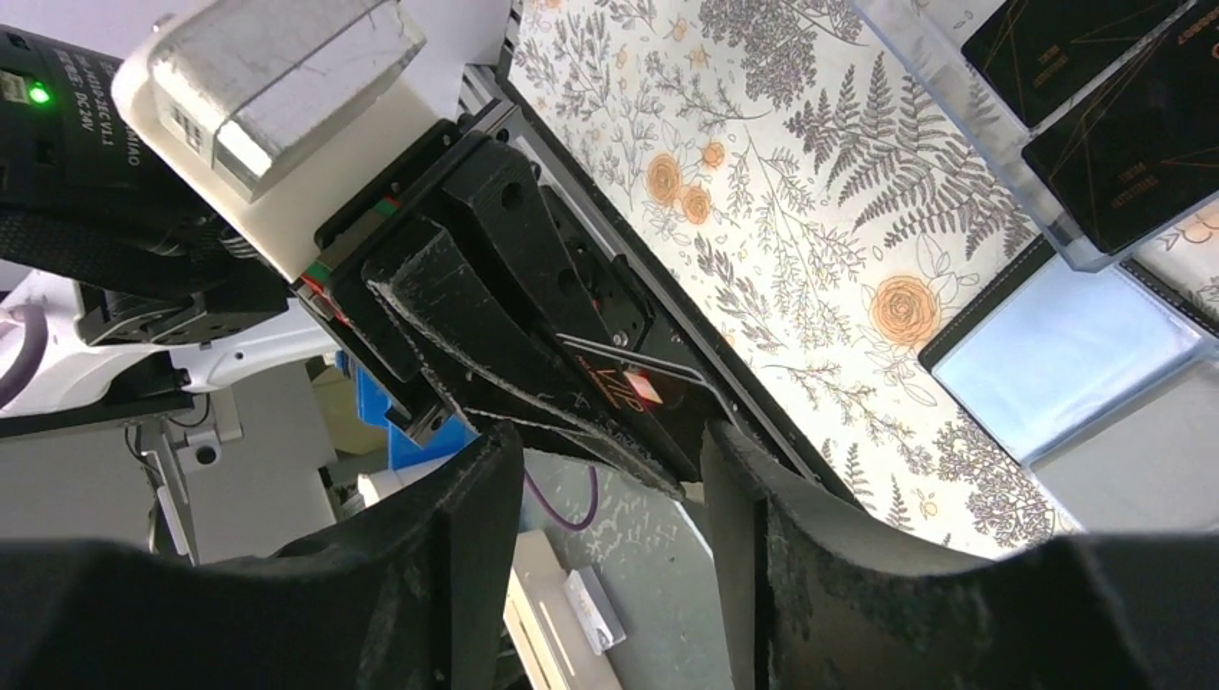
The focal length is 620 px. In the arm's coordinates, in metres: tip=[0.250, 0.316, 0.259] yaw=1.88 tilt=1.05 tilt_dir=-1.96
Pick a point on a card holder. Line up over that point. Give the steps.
Card holder: pixel (1068, 338)
Where the gripper would land: (1034, 300)
Error right in the image ≈ 0.016 m
Error up in the image ≈ -0.016 m
Image right, in the arm's axes = (cos(yaw), sin(yaw)) = (cos(1.88), sin(1.88)) = (-0.304, 0.953)
Image up, in the arm's axes = (-sin(yaw), cos(yaw)) = (-0.953, -0.304)
Move = error right · image right + error up · image up = 0.016 · (-0.304, 0.953) + (-0.016) · (-0.953, -0.304) = (0.010, 0.020) m
Goal = tip + move = (0.250, 0.316) + (0.010, 0.020) = (0.260, 0.336) m
Distance to move = √(0.010² + 0.020²) = 0.022 m
Lined up before the move (within 0.02 m)? 0.022 ≥ 0.02, so no
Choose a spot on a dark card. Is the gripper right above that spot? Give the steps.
Dark card: pixel (1047, 43)
Where the gripper would land: (1034, 300)
Error right in the image ≈ -0.014 m (as if seen from straight overhead; perspective puts the point's pixel right of the landing spot)
Error up in the image ≈ 0.111 m
Image right, in the arm's axes = (cos(yaw), sin(yaw)) = (cos(1.88), sin(1.88)) = (-0.304, 0.953)
Image up, in the arm's axes = (-sin(yaw), cos(yaw)) = (-0.953, -0.304)
Move = error right · image right + error up · image up = -0.014 · (-0.304, 0.953) + 0.111 · (-0.953, -0.304) = (-0.102, -0.047) m
Goal = tip + move = (0.250, 0.316) + (-0.102, -0.047) = (0.148, 0.269) m
Distance to move = √((-0.102)² + (-0.047)²) = 0.112 m
Lined up (within 0.02 m)? 0.112 ≥ 0.02, so no
